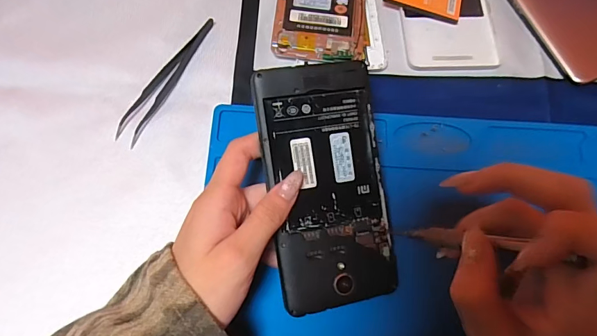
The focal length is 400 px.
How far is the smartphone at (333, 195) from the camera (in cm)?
24.6
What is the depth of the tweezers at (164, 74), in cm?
30.2
